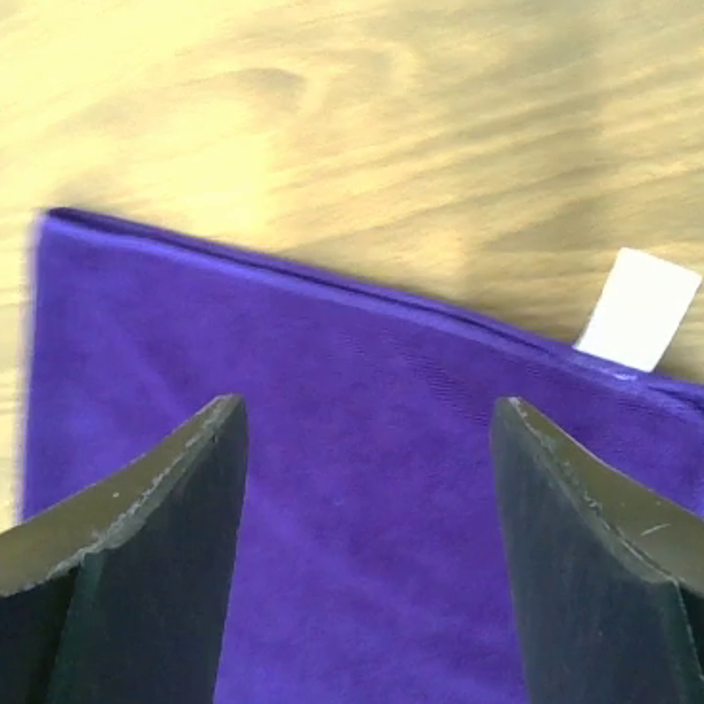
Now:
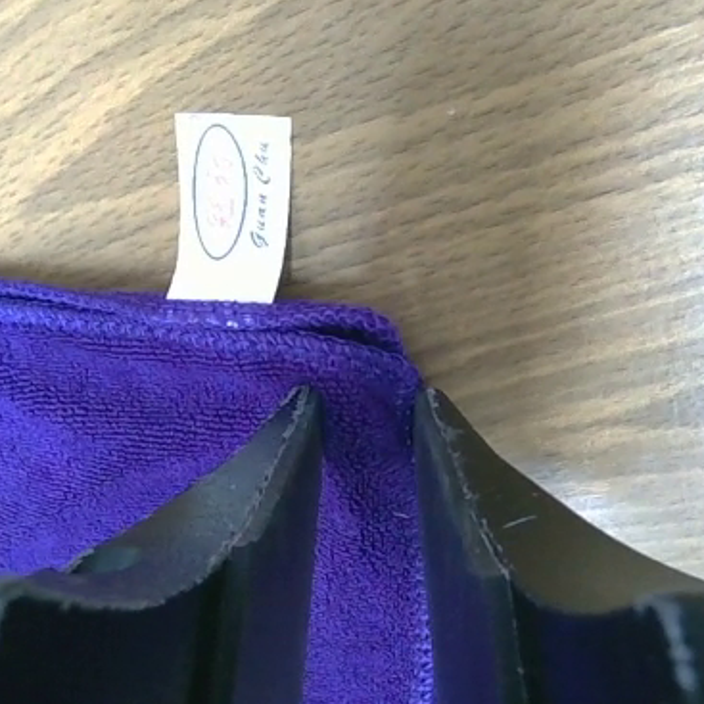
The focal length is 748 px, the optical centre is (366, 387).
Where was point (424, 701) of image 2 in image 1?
hidden
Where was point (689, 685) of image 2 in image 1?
on the gripper
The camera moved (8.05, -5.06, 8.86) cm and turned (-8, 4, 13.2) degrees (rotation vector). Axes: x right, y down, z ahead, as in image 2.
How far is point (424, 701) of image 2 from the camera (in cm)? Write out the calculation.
Same point in image 1: hidden, so can't triangulate
Depth by eye ≈ 17.2 cm
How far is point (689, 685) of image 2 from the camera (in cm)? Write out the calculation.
Same point in image 1: it moves with the camera, so can't triangulate
Depth by eye ≈ 3.4 cm
